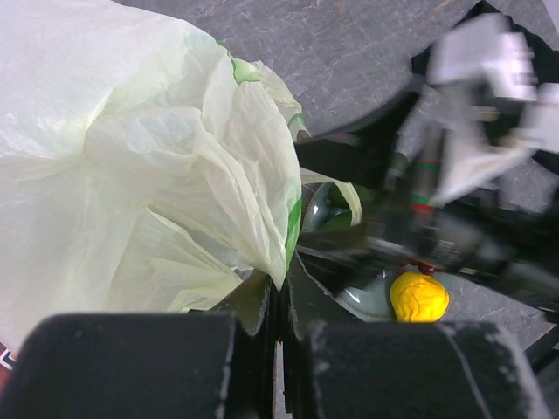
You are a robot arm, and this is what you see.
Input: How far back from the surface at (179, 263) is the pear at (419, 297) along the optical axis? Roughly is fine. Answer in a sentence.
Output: With the surface at (179, 263) set to zero depth, the pear at (419, 297) sits at 20 cm.
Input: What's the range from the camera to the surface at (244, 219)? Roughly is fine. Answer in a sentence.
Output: In camera coordinates, the surface at (244, 219) has a depth of 11 cm.
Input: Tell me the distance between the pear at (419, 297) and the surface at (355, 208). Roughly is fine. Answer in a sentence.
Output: The Euclidean distance from the pear at (419, 297) to the surface at (355, 208) measures 13 cm.
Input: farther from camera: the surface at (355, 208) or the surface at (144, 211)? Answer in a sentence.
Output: Between the surface at (355, 208) and the surface at (144, 211), the more distant from the lens is the surface at (355, 208).
